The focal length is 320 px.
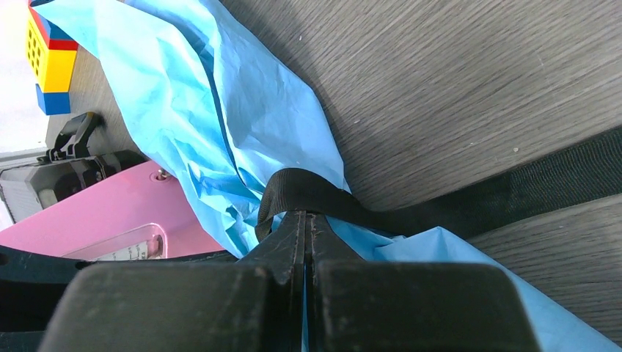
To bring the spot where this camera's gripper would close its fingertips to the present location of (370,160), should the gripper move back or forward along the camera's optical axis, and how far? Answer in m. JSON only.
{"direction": "forward", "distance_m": 0.042}

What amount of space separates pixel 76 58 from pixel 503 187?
535 millimetres

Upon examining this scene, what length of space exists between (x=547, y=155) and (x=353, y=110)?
99 millimetres

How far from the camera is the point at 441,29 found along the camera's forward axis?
0.149 m

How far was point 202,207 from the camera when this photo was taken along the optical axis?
0.586 feet

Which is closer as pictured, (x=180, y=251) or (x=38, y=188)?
(x=180, y=251)

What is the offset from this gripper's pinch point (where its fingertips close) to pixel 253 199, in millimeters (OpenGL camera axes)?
(-29, 5, -22)

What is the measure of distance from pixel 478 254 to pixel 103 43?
25.9 centimetres

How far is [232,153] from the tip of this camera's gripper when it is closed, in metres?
0.056

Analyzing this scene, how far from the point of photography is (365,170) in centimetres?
19.5

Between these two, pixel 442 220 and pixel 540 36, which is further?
pixel 442 220

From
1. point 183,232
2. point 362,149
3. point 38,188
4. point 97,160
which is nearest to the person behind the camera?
point 362,149

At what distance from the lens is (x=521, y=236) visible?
15.1 cm

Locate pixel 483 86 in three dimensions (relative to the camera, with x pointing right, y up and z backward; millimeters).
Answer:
(78, 42, -144)

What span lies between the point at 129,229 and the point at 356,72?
201mm

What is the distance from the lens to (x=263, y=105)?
0.606 ft

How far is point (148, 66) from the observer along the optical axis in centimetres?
20.0

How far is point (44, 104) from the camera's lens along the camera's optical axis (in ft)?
1.576

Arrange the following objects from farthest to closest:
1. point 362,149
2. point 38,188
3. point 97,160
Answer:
point 97,160, point 38,188, point 362,149

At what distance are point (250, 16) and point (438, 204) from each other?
0.176 metres

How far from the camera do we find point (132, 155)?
366 millimetres

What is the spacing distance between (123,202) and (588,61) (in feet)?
0.987

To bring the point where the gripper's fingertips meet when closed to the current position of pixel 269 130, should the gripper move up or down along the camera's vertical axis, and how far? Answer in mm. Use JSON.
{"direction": "up", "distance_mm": 43}

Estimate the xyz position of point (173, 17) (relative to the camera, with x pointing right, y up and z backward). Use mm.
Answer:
(-89, 103, -202)

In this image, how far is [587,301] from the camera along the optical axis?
141 millimetres

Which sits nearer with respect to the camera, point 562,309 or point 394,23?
point 562,309

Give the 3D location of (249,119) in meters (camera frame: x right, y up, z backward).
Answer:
(-0.035, 0.032, -0.177)
